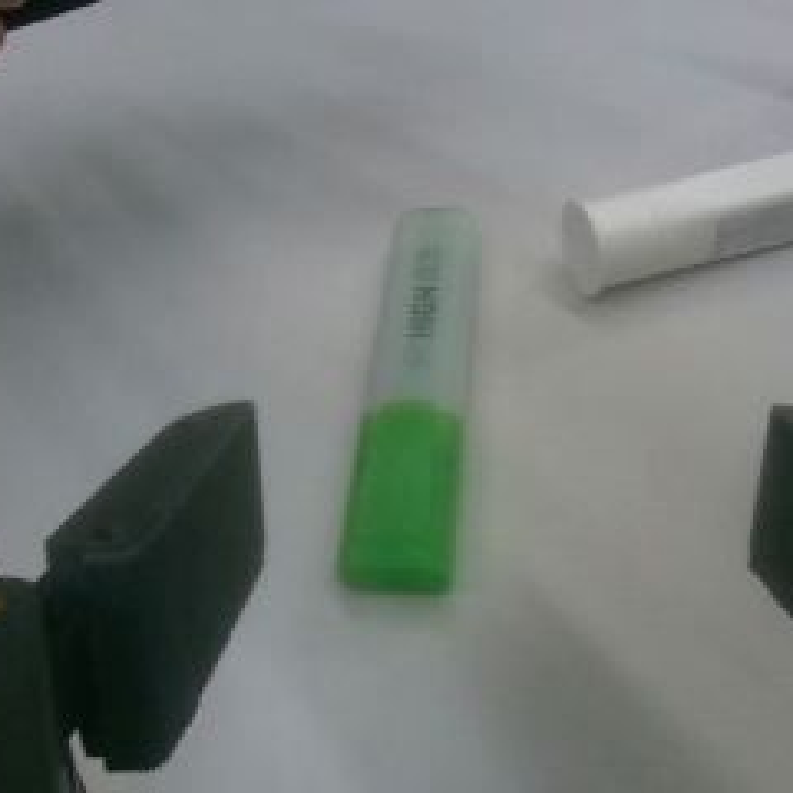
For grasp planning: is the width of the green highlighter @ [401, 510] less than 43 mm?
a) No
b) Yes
b)
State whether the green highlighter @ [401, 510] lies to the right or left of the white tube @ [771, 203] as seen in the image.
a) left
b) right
a)
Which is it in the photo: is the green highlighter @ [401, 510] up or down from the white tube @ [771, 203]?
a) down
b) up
a)
